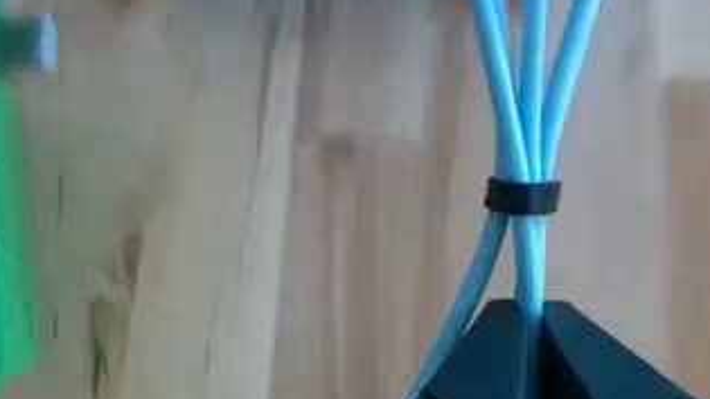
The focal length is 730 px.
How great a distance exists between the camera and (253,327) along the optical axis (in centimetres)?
24.1

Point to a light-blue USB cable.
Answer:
[530, 68]

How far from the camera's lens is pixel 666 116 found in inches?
10.11

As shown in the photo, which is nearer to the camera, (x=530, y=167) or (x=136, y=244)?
(x=530, y=167)

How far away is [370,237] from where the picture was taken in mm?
247

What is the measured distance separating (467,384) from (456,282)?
0.554ft

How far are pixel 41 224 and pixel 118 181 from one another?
2.7 cm

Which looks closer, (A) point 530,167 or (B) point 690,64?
(A) point 530,167

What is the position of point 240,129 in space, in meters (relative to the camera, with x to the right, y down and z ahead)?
(-0.038, -0.024, 0.259)

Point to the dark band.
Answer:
(521,197)

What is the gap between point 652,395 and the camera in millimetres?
69

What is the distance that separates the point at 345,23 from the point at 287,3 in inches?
0.88

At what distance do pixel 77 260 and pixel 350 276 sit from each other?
0.09m

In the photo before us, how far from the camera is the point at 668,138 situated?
0.25m

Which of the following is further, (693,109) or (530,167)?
(693,109)

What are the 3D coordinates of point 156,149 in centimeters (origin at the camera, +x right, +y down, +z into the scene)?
(-6.5, -1.7, 25.7)

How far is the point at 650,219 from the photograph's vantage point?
0.809 feet

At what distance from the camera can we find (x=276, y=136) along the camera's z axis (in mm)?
258

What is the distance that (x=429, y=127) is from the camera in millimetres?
257
